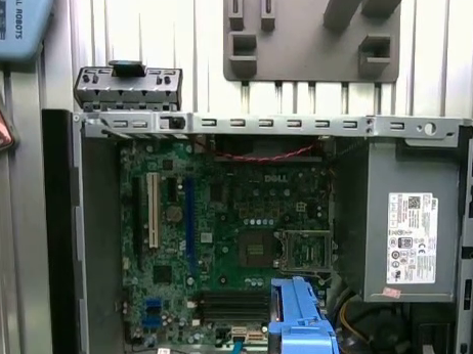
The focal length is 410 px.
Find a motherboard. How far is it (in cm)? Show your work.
Pixel: (217, 225)
Opposite edges: (122, 243), (330, 240)
Span in pixels = √((330 - 122)² + (243 - 240)²) = 208 px
Physical span ≈ 24.6 cm
Depth = focal length · physical span / span in pixels = 410 · 24.6 / 208 = 48.5 cm
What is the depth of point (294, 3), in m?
0.46
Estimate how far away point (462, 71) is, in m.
0.48
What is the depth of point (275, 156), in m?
0.33
